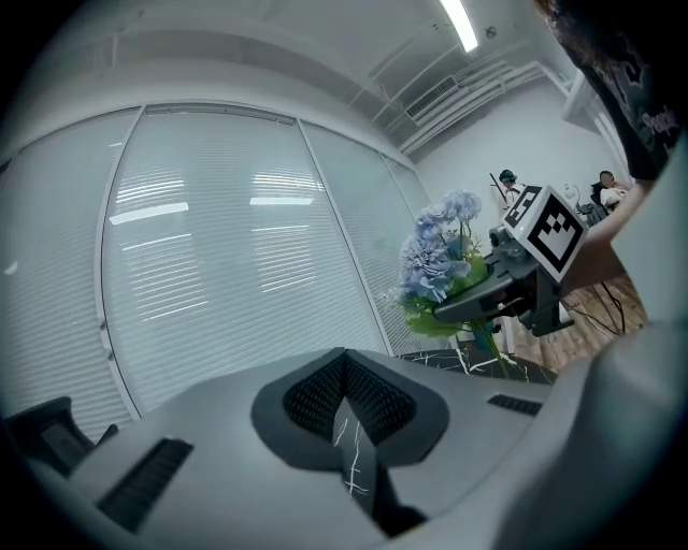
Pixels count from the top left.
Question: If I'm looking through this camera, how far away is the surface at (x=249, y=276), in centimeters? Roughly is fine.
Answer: 54cm

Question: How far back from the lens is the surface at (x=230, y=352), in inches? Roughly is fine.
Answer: 17in

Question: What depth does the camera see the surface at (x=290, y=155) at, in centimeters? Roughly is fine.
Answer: 82cm

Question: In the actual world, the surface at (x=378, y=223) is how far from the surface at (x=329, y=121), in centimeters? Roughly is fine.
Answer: 118cm

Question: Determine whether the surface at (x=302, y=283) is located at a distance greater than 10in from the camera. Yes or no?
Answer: yes

